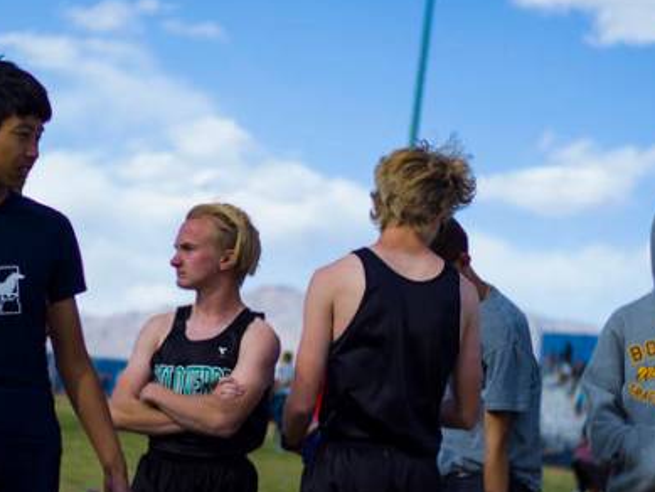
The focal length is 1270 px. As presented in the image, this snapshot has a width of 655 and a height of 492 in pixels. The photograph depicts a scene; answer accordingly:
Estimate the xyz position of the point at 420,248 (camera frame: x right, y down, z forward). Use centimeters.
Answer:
(31, 1, 425)

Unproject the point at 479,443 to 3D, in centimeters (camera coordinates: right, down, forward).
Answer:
(60, 78, 499)

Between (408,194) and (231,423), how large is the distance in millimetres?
979

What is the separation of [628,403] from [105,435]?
2155mm

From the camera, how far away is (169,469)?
4.43 m

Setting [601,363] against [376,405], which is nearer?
[376,405]

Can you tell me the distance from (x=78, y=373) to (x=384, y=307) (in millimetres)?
1019

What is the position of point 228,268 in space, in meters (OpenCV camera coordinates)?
(-0.37, 0.09, 4.70)

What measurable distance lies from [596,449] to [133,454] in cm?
2011

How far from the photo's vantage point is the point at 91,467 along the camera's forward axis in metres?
18.6

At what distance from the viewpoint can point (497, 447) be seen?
461 cm

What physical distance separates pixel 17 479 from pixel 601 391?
2.46 m

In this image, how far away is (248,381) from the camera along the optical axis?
4.37m

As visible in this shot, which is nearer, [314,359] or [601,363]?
[314,359]

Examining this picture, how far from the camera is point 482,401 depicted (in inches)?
187

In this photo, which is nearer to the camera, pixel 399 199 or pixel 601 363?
pixel 399 199

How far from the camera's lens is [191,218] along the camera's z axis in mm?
4668

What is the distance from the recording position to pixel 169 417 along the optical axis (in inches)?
171

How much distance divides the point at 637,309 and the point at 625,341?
0.14 m

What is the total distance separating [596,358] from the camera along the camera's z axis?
5189mm

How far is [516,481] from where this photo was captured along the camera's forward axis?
16.4ft
